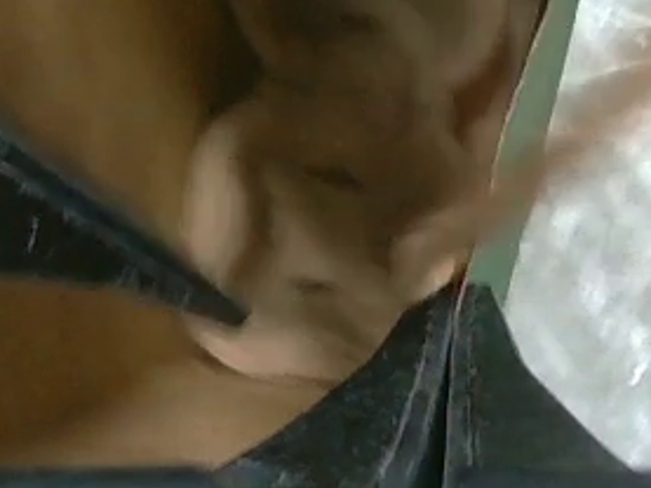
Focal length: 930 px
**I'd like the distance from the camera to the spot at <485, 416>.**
9 cm.

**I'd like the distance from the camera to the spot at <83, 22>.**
25 cm.

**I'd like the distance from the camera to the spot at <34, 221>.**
12 cm.

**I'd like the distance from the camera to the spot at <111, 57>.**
26 cm.

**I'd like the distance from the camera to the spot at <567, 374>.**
45 cm.

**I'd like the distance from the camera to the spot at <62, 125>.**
24 cm.

